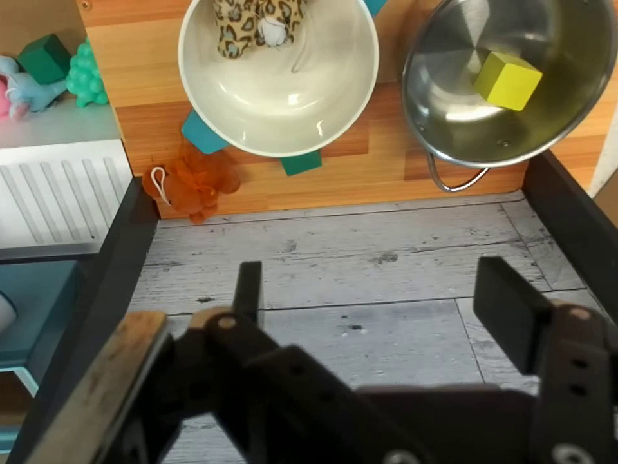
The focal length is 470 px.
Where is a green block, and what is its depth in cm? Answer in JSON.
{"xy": [44, 58], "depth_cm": 41.3}
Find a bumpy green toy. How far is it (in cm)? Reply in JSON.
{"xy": [84, 81], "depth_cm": 41.8}
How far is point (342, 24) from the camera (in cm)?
30.3
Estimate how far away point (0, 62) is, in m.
0.431
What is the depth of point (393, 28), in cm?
33.1
